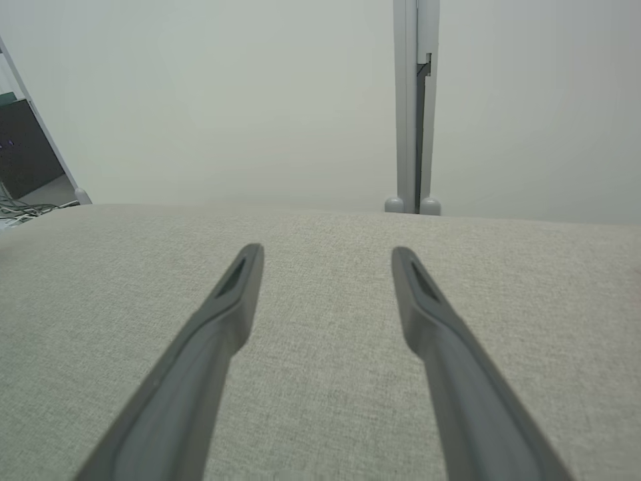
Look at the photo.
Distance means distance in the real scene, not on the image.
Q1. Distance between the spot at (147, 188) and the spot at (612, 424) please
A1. 995 mm.

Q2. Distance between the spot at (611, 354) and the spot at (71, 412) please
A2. 336 mm.

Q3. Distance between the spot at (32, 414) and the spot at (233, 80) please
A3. 603 mm.

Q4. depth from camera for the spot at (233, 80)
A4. 635 mm.

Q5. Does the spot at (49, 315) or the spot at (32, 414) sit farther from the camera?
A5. The spot at (49, 315).

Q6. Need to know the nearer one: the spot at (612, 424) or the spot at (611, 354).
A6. The spot at (612, 424).

